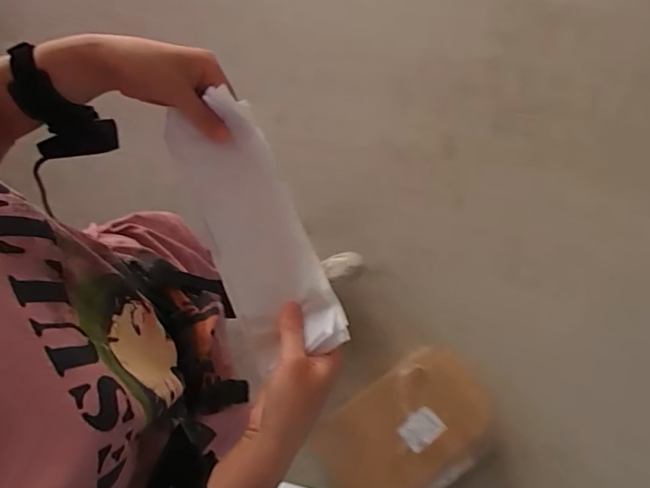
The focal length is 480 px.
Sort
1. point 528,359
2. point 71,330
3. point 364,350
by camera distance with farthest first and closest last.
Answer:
1. point 528,359
2. point 364,350
3. point 71,330

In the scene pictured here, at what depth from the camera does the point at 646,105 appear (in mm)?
1990

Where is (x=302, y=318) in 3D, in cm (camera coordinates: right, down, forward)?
(-2.0, 6.5, 41.8)

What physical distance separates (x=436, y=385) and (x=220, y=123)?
115.9cm

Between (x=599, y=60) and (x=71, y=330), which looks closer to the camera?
(x=71, y=330)

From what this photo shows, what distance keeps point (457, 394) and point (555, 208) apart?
0.93 m

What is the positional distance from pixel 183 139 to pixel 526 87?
175.1 centimetres

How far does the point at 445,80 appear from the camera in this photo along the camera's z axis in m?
1.74

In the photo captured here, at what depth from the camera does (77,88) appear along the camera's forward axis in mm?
423

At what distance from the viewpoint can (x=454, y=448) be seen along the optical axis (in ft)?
4.31

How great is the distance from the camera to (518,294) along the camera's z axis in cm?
145.1

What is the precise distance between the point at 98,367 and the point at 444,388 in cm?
123.6

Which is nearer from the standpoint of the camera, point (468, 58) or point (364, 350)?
point (364, 350)

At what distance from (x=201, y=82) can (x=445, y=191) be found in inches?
56.21

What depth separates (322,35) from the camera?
76.80 inches

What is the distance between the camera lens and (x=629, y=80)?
6.424 ft

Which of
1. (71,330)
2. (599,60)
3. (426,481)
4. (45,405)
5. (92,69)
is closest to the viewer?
(45,405)

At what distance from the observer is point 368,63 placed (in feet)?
6.13

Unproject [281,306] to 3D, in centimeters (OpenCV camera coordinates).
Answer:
(-3.7, 5.4, 41.3)

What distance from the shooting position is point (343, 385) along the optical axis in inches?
54.96

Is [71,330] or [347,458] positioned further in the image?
[347,458]

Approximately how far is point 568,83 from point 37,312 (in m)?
2.08

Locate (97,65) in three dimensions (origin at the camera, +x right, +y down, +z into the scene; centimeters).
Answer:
(-19.3, -15.2, 40.8)
